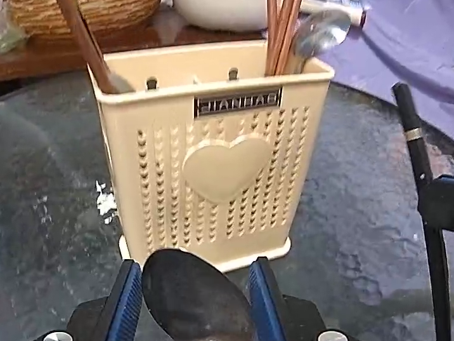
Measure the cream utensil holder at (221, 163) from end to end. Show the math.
Physical size: about 16.9 cm
Edges: (210, 44), (230, 269)
Apparent size = sqrt((230 - 210)^2 + (269 - 44)^2) = 226 px
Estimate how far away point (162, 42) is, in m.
0.793
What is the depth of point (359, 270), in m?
0.298
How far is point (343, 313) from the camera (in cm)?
26.3
